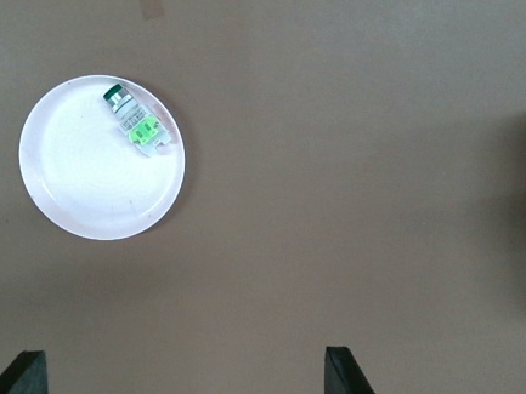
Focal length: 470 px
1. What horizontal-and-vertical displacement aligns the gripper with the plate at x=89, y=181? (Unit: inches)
5.5 left, 1.1 up
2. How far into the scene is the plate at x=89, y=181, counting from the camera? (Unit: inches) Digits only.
21.4
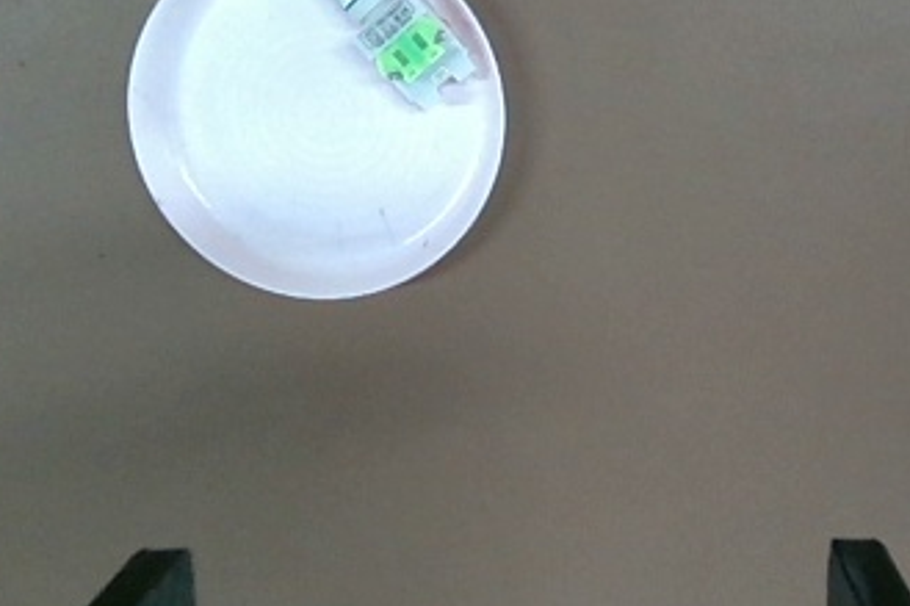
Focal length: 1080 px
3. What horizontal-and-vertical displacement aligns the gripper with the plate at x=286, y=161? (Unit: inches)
5.6 left, 1.1 up
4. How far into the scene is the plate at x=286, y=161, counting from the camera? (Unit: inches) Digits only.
21.4
